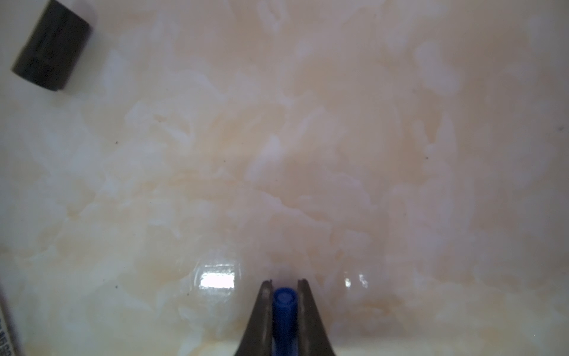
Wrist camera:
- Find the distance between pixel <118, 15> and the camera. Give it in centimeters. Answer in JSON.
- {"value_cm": 9.4}
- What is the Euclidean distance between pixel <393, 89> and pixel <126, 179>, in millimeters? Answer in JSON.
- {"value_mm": 135}
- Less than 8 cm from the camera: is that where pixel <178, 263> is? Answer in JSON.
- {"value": false}
